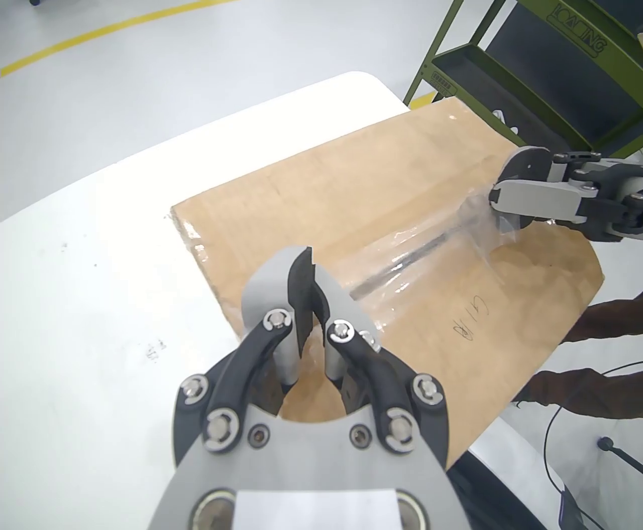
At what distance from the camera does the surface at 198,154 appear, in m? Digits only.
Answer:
0.374
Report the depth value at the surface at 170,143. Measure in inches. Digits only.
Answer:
14.7
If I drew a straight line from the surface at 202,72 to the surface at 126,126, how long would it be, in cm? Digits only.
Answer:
52.2
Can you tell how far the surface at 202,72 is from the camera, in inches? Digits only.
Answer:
49.6
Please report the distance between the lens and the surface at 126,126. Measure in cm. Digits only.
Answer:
108.0
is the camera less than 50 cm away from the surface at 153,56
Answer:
No.
